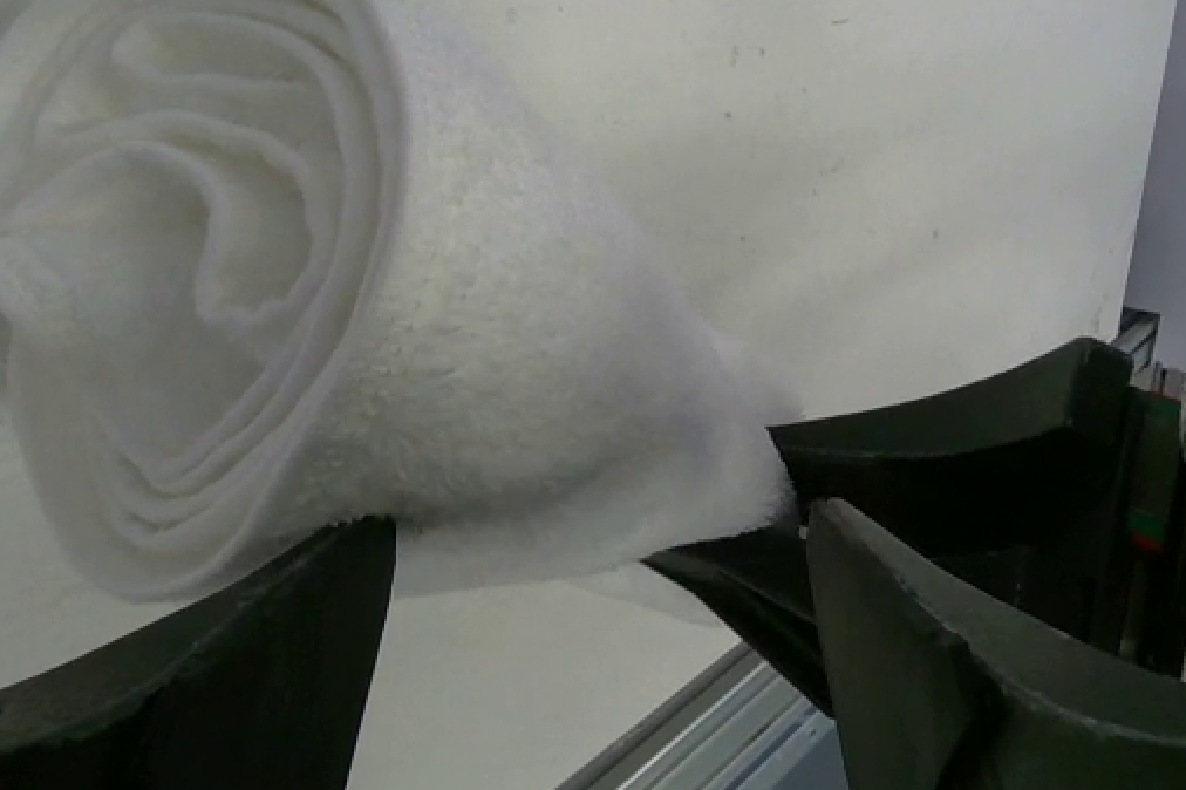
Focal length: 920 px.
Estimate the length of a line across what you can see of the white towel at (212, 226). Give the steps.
Actual span ≈ 12.4 cm
Edge pixels: (28, 9), (512, 579)
Span in the image = √((512 - 28)² + (579 - 9)²) = 748 px
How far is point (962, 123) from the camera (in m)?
0.450
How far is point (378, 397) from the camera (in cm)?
11.7
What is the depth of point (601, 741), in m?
0.376
